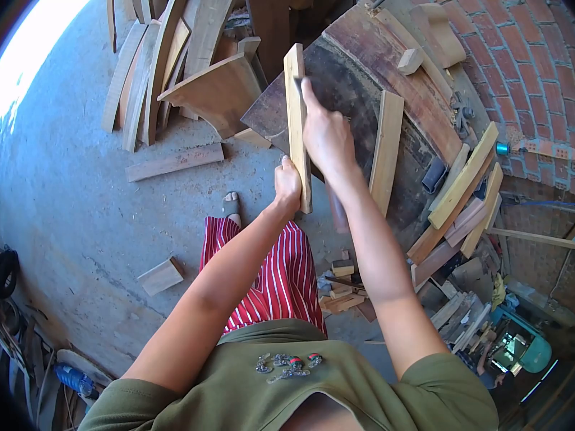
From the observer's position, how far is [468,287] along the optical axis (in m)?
1.489

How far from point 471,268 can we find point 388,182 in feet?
5.108

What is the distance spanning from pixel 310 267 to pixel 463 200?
1.795 ft

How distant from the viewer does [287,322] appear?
14.15 inches

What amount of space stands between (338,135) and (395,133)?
0.245 m

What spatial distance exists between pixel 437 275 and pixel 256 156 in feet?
3.247

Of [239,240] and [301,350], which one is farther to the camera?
[239,240]

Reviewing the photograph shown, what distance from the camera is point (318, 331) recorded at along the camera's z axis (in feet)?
1.304

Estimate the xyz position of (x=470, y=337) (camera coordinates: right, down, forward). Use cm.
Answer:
(158.9, 108.5, 121.2)

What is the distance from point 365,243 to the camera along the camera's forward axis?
291mm

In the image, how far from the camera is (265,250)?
33.9cm

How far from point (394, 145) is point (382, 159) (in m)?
0.048

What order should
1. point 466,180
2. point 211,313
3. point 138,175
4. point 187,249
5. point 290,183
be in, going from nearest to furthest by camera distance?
point 211,313, point 290,183, point 466,180, point 138,175, point 187,249

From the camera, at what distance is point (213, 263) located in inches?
11.06

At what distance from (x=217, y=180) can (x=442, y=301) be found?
2207 mm

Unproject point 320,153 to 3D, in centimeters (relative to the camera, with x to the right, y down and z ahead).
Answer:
(4.4, -8.6, 29.5)

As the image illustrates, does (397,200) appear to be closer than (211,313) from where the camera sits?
No

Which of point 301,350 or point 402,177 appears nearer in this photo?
point 301,350

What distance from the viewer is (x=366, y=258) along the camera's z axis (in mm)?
296

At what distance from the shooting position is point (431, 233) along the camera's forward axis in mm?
547

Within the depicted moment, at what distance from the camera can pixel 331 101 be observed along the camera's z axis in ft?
1.364

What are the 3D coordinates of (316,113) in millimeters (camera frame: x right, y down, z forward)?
(40, -145, 290)

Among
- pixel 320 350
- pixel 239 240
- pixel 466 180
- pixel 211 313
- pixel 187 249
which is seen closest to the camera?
pixel 320 350
